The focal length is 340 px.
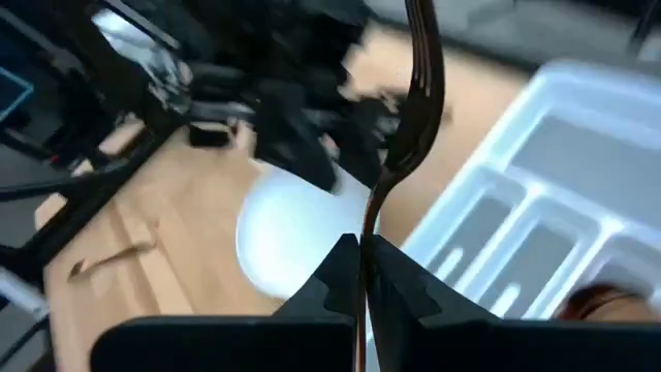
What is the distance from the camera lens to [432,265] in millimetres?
340

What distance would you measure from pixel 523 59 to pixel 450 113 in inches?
3.95

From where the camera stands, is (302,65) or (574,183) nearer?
(302,65)

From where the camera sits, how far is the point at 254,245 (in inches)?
17.10

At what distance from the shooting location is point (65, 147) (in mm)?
2460

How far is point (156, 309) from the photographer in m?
0.468

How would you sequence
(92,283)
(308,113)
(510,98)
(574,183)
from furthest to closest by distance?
(92,283)
(510,98)
(574,183)
(308,113)

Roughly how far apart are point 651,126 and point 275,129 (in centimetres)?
34.1

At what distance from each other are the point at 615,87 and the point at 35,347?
2.780 feet

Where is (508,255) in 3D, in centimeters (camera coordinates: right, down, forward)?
(16.7, 6.4, 31.2)

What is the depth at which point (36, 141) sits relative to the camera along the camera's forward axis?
232.8 cm

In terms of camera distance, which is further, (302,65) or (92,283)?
(92,283)

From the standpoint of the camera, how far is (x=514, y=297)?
11.66 inches

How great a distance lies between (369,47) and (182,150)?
38.1 centimetres

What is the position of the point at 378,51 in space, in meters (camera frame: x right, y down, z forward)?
(0.073, -0.216, 0.523)

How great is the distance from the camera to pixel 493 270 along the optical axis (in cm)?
30.9

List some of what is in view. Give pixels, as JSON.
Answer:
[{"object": "slim copper fork", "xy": [408, 115]}]

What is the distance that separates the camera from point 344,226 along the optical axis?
40.1 cm
